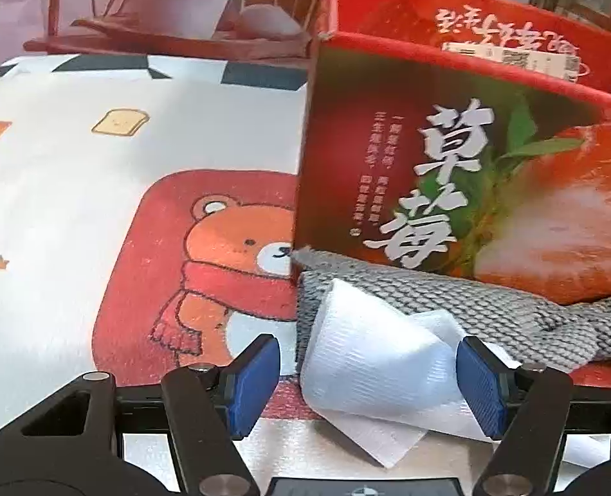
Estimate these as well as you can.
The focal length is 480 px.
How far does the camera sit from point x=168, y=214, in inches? 10.6 in
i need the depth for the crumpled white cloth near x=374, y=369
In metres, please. 0.145 m
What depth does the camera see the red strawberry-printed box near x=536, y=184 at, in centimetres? 18.7 cm
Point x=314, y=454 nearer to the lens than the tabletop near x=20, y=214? Yes
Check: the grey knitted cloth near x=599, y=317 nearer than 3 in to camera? No
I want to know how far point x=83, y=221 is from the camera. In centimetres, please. 25.5 cm
